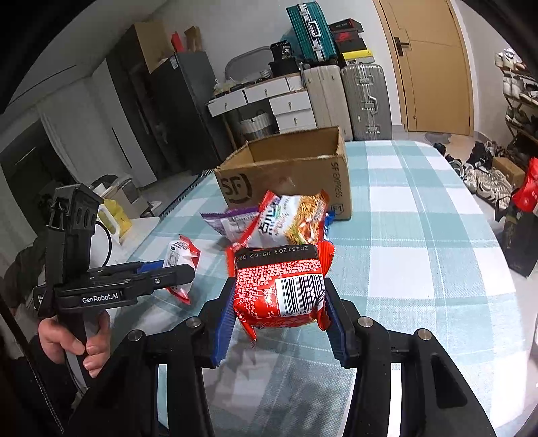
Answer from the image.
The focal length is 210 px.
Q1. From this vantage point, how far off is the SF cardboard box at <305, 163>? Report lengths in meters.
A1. 0.27m

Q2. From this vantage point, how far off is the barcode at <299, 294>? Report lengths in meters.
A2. 0.10m

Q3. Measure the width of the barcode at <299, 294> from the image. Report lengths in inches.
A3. 1in

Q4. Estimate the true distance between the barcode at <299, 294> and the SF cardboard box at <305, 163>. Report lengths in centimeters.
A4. 22cm

